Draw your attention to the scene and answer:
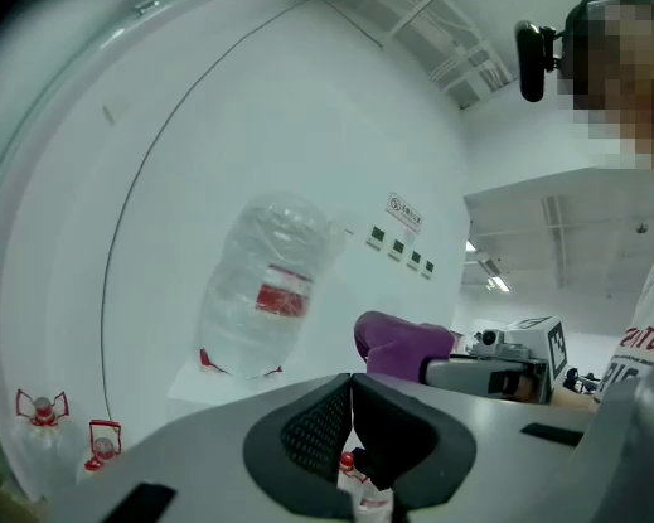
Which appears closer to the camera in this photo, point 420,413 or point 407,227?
point 420,413

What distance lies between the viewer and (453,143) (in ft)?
3.858

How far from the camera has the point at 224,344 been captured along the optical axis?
0.361 meters

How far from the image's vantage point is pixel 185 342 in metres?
0.483

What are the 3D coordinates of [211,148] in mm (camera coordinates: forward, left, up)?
(551, 387, 381)

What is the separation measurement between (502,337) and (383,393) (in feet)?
0.567

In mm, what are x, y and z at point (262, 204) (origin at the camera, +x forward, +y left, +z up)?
(410, 141, 126)

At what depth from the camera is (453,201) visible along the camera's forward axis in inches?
43.17

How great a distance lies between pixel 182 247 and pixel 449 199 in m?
1.396

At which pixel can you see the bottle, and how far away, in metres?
[265, 290], 0.379 metres

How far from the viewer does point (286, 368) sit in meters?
0.617

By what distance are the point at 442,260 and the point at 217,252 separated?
1121mm

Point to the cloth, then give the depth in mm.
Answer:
(403,343), 122 mm

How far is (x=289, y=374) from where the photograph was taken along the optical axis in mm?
619

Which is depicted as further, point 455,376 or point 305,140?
point 305,140

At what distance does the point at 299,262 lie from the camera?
0.418 m

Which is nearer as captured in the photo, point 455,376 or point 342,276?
point 455,376

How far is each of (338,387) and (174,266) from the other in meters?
0.617

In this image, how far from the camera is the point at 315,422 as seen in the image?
2.52 inches
